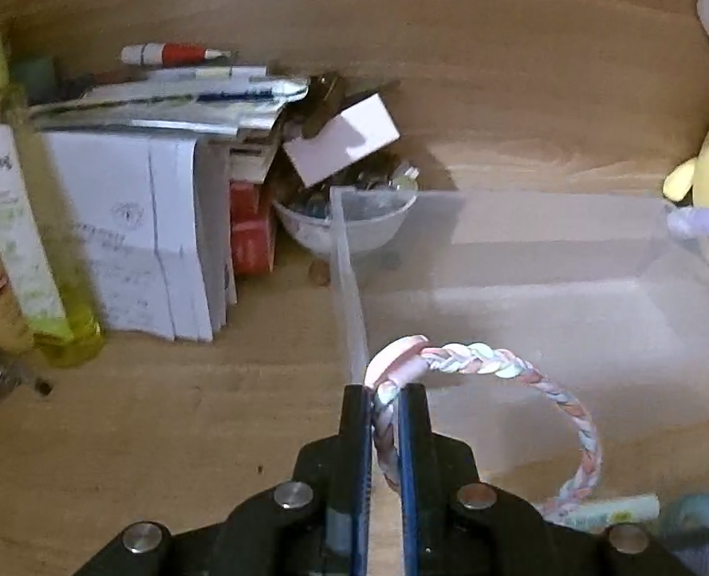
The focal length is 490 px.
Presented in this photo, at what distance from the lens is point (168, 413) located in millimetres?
256

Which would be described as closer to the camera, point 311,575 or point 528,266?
point 311,575

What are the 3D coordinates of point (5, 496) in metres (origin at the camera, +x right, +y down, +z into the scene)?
(-0.191, 0.113, 0.199)

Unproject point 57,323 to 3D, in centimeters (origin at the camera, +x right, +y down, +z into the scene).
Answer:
(-17.9, 2.2, 25.6)

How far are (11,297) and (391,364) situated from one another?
0.250m

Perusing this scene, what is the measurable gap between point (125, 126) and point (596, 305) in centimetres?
33.6

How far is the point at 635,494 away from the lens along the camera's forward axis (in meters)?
0.214

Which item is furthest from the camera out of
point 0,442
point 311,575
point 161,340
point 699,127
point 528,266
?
point 699,127

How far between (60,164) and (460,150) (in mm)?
311

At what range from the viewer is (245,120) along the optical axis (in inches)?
9.54

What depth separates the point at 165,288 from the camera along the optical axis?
0.272 meters

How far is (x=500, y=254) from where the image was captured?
33.3 cm

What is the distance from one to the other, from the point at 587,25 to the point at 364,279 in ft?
0.928

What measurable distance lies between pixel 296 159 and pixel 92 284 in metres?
0.157

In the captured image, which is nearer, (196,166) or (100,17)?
(196,166)

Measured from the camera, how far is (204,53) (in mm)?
318

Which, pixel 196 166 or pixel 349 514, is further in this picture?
pixel 196 166

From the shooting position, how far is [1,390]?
9.74 inches

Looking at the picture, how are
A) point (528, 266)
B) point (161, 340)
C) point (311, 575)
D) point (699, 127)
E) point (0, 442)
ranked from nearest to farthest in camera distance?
1. point (311, 575)
2. point (0, 442)
3. point (161, 340)
4. point (528, 266)
5. point (699, 127)

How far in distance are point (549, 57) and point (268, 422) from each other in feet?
1.147

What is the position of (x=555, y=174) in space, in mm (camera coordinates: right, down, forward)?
(186, -106, 421)

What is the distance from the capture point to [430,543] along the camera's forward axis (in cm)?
6.7

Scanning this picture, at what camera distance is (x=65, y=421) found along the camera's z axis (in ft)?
0.797
